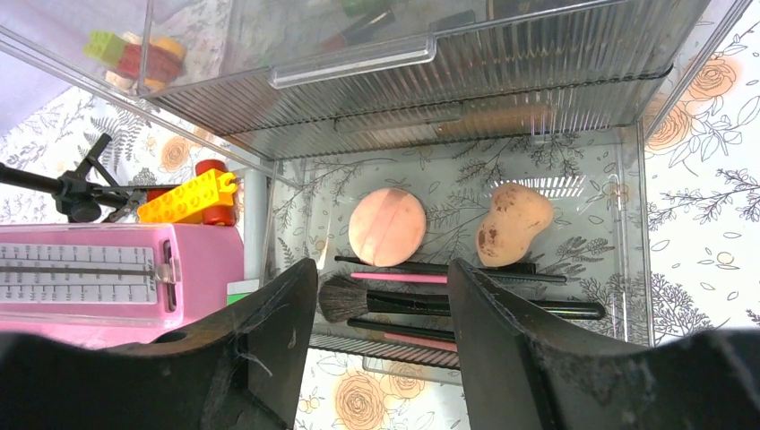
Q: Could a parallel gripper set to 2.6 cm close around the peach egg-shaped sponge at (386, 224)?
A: no
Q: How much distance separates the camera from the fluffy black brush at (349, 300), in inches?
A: 11.0 in
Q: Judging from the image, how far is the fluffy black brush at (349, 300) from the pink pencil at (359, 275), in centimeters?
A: 2.2 cm
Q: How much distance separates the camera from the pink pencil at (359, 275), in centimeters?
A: 29.3 cm
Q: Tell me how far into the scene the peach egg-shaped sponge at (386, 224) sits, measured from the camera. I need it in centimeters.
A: 28.0 cm
